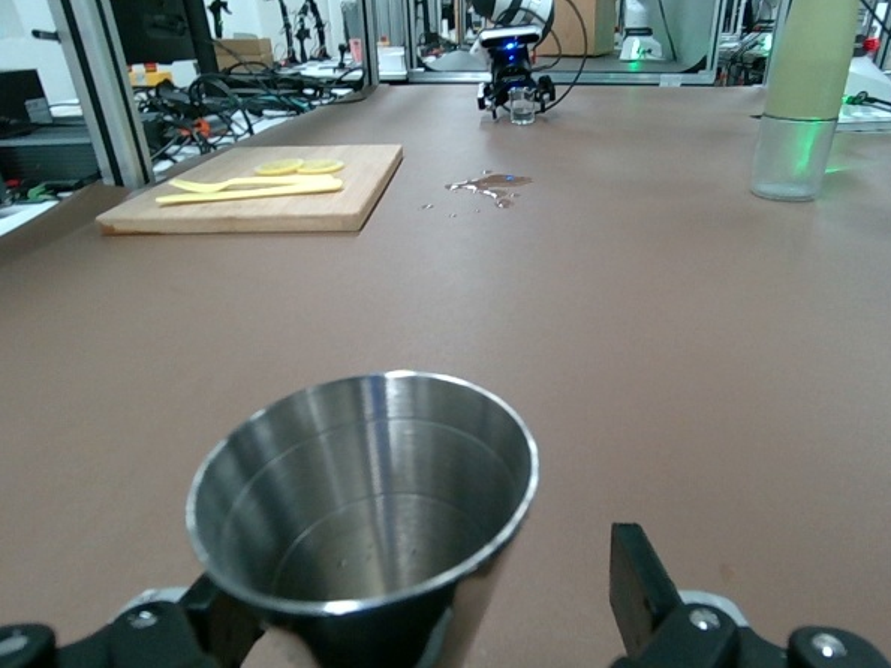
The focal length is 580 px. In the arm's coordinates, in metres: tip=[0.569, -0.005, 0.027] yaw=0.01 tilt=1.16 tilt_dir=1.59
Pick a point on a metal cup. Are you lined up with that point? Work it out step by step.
Metal cup: pixel (363, 511)
Going straight down, the gripper lands at: (456, 626)
Gap right in the picture ≈ -0.015 m
Gap up in the picture ≈ -0.024 m, after correcting for the viewing angle (in raw pixels, the point is above the landing spot)
Picture right, in the arm's axes = (cos(yaw), sin(yaw)) = (cos(0.01), sin(0.01)) = (1.000, 0.010)
Picture up, in the arm's axes = (-sin(yaw), cos(yaw)) = (-0.010, 1.000)
Move = gap right × picture right + gap up × picture up = -0.015 × (1.000, 0.010) + (-0.024) × (-0.010, 1.000) = (-0.015, -0.024) m
New position = tip + move = (0.569, -0.005) + (-0.015, -0.024) = (0.554, -0.029) m
Distance to move = √((-0.015)² + (-0.024)²) = 0.028 m
Lined up (within 0.02 m)? 0.028 ≥ 0.02, so no
